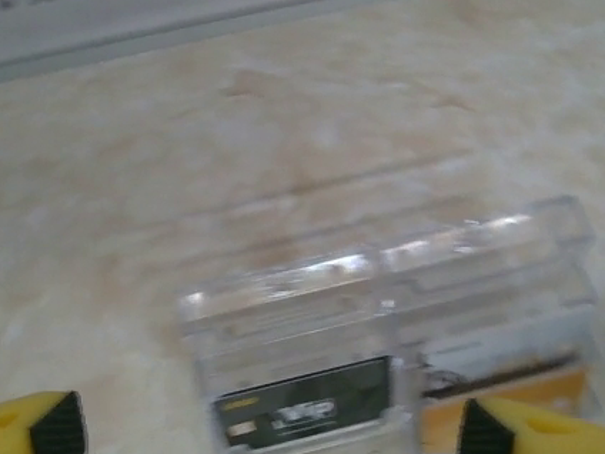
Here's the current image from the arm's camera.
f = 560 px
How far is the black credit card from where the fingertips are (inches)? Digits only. 7.8
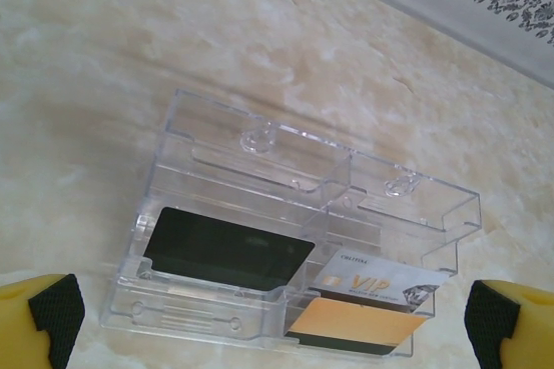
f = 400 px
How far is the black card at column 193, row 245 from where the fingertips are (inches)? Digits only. 4.8
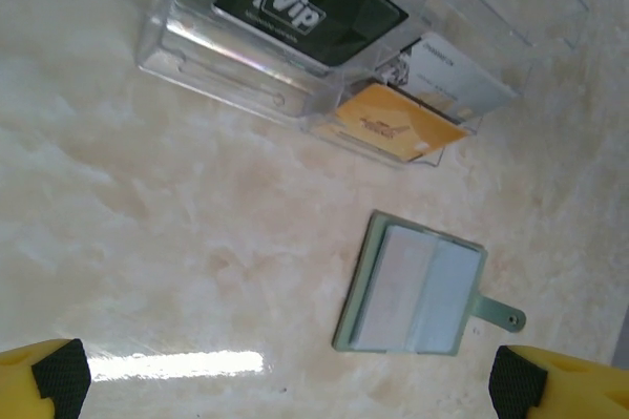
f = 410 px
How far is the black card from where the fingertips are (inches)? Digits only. 5.9
